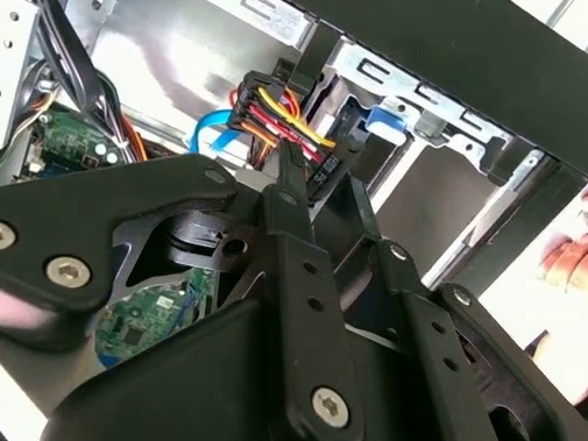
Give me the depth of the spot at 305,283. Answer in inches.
3.5
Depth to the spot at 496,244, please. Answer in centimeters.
20.6
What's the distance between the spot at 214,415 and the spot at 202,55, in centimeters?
30.0
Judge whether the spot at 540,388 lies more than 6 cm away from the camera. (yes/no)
yes
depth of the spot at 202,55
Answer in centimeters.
32.3
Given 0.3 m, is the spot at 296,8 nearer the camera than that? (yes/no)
yes
